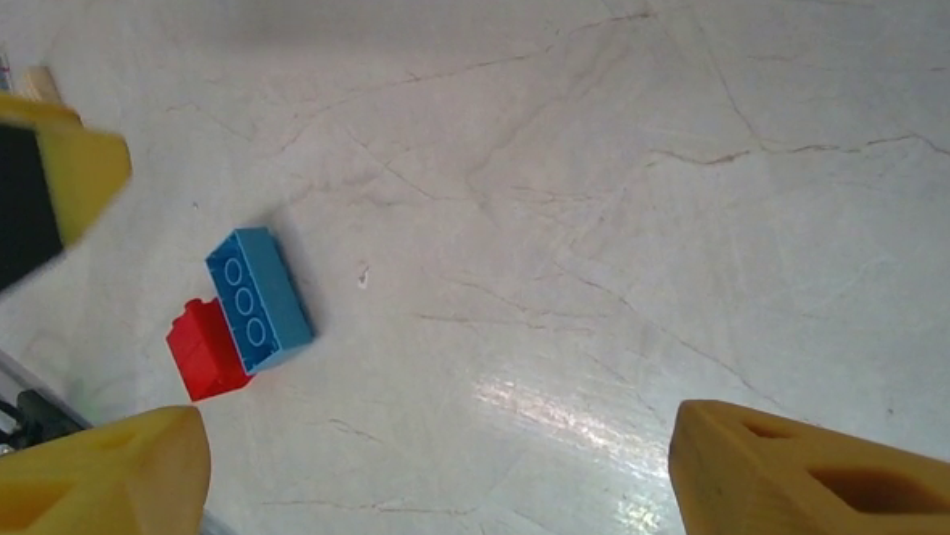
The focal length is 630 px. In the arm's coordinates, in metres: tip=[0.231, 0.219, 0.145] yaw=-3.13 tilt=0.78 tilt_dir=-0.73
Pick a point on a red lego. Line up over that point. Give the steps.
Red lego: at (205, 350)
Spot straight below the gripper: (687, 320)
Gap right in the picture: about -0.219 m
Gap up in the picture: about -0.027 m
Picture right, in the arm's axes = (cos(yaw), sin(yaw)) = (cos(-3.13), sin(-3.13)) = (-1.000, -0.012)
Picture up, in the arm's axes = (-sin(yaw), cos(yaw)) = (0.012, -1.000)
Move = gap right * picture right + gap up * picture up = -0.219 * (-1.000, -0.012) + (-0.027) * (0.012, -1.000) = (0.219, 0.030) m
Target = tip + move = (0.231, 0.219) + (0.219, 0.030) = (0.450, 0.249) m
Length of the move = sqrt(0.219^2 + 0.030^2) = 0.221 m
Already lined up (within 0.02 m)? 0.221 >= 0.02, so no
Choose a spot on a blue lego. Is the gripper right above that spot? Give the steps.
Blue lego: at (258, 295)
Spot straight below the gripper: (687, 320)
Gap right in the picture: about -0.192 m
Gap up in the picture: about -0.001 m
Picture right, in the arm's axes = (cos(yaw), sin(yaw)) = (cos(-3.13), sin(-3.13)) = (-1.000, -0.012)
Picture up, in the arm's axes = (-sin(yaw), cos(yaw)) = (0.012, -1.000)
Move = gap right * picture right + gap up * picture up = -0.192 * (-1.000, -0.012) + (-0.001) * (0.012, -1.000) = (0.192, 0.003) m
Target = tip + move = (0.231, 0.219) + (0.192, 0.003) = (0.423, 0.222) m
Length of the move = sqrt(0.192^2 + 0.003^2) = 0.192 m
Lined up (within 0.02 m)? 0.192 >= 0.02, so no
